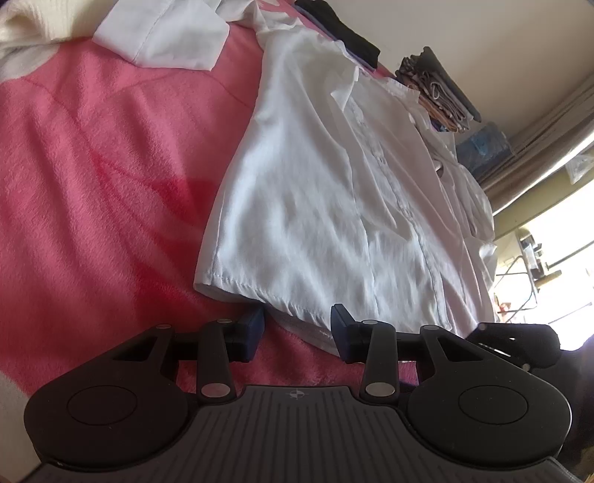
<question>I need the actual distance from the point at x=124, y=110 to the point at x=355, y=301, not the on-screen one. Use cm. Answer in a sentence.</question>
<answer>From the point at x=124, y=110 to the point at x=355, y=301 it is 20.6 centimeters.</answer>
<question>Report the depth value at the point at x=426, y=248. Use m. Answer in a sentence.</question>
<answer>Along the camera's viewing axis, the point at x=426, y=248 is 0.301 meters out.</answer>
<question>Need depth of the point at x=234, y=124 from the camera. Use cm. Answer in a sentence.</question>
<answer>The distance between the lens and the point at x=234, y=124 is 20.3 centimeters.</answer>
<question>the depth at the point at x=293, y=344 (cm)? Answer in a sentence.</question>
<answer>The range from the camera to the point at x=293, y=344 is 15.7 centimeters.</answer>
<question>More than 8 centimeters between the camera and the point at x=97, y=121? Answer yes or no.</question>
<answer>yes</answer>
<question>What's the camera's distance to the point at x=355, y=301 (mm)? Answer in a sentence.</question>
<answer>The point at x=355, y=301 has a depth from the camera of 193 millimeters.</answer>
